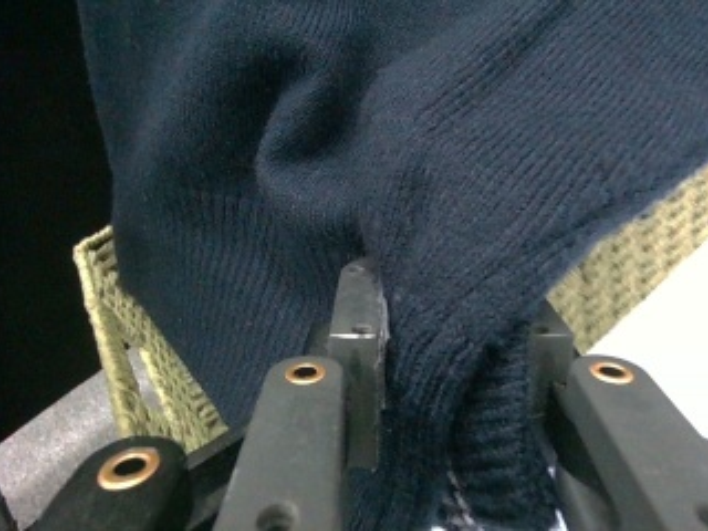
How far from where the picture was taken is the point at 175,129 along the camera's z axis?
138 mm

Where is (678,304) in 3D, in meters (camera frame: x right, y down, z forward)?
(0.209, 0.025, 0.295)

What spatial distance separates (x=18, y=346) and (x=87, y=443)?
1.033 feet

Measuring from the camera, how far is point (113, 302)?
1.122 feet

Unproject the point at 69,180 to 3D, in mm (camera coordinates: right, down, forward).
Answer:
(-636, -192, 1120)

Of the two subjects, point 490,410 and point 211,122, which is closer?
point 490,410

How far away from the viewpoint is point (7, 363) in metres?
1.226

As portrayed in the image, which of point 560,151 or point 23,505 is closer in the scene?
point 560,151

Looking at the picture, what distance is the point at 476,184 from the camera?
3.26 inches

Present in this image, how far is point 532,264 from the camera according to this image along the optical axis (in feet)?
0.249

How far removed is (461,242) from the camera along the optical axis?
81 mm

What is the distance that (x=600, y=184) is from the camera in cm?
7.7

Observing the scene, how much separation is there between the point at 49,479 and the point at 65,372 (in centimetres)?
26.6

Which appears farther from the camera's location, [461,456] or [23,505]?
[23,505]

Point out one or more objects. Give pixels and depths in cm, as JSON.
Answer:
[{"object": "garment", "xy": [450, 366], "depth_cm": 7.7}, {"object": "basket", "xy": [636, 275], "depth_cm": 28.6}]

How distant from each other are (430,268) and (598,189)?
0.031 meters

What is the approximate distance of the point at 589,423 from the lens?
60 millimetres

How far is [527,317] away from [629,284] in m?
0.253
